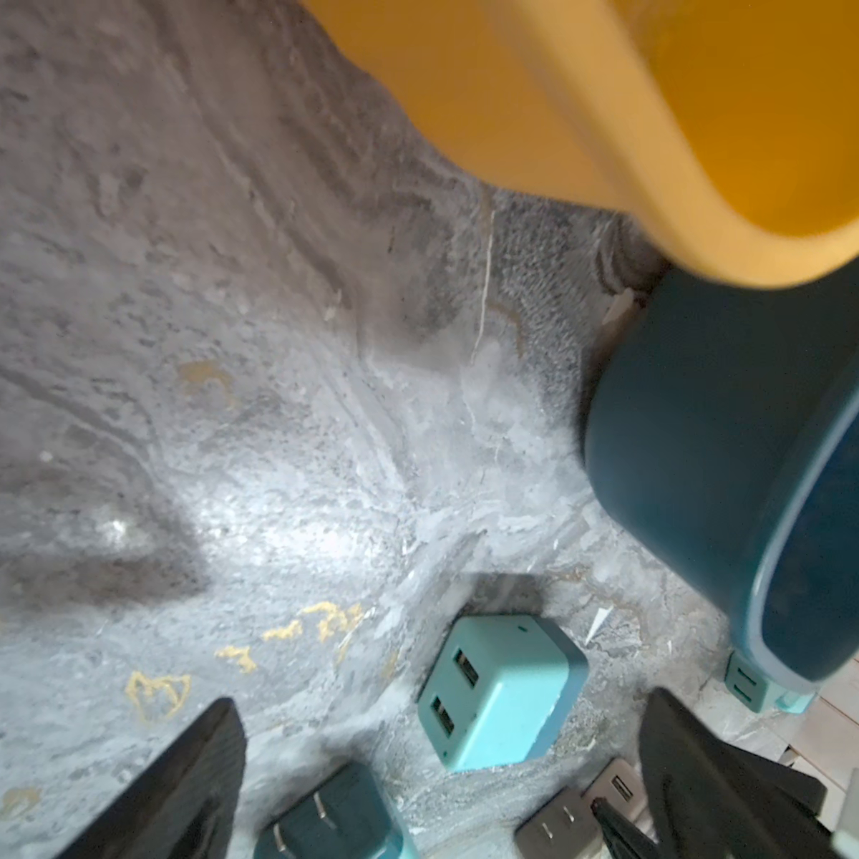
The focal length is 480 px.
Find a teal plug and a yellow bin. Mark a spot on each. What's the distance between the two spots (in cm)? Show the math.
Teal plug: at (508, 675), depth ≈ 14.4 cm
Yellow bin: at (766, 123), depth ≈ 8.5 cm
Gap across the image ≈ 12.4 cm
Depth gap = 14.4 - 8.5 = 5.9 cm
Distance = √(gap across the image² + depth gap²) = √(12.4² + 5.9²) = 13.7 cm
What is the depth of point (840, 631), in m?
0.186
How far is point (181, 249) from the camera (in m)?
0.083
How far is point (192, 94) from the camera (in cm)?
7.6
